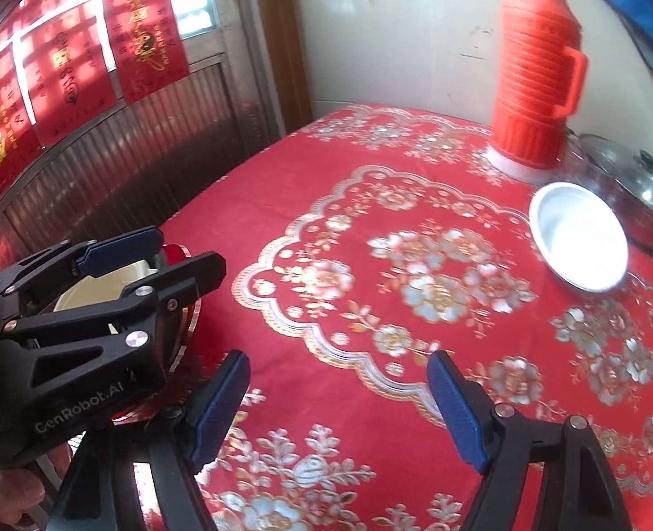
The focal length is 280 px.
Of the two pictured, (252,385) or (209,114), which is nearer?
(252,385)

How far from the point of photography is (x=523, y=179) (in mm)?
339

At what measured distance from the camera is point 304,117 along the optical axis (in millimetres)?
767

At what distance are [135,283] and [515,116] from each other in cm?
45.2

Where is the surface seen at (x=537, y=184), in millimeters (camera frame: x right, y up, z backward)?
(324, 131, -333)

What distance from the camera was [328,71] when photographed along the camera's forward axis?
642 millimetres

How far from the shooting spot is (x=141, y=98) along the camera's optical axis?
41.3cm

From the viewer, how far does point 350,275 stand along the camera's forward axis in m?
0.27

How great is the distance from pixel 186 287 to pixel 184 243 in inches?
11.31

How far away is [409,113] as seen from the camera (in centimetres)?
55.3

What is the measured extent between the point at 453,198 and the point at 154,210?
24.44 inches

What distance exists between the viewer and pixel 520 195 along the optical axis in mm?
319

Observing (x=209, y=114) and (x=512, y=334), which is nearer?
(x=512, y=334)

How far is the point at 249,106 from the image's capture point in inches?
25.82

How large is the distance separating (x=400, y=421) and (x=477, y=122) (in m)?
0.62

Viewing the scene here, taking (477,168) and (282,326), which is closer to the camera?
(282,326)

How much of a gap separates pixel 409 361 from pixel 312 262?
0.14 meters

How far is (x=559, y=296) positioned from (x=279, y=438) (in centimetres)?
29.2

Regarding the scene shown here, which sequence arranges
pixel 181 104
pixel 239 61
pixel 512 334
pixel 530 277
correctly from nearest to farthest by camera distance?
1. pixel 512 334
2. pixel 530 277
3. pixel 181 104
4. pixel 239 61

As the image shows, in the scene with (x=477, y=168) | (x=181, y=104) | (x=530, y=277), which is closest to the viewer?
(x=530, y=277)

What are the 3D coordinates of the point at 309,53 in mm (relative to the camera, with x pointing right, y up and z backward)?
(-55, 597, -626)

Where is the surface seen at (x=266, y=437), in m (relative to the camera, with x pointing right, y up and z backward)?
(-0.046, -0.128, -0.179)

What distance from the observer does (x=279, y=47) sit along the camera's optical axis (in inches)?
22.91
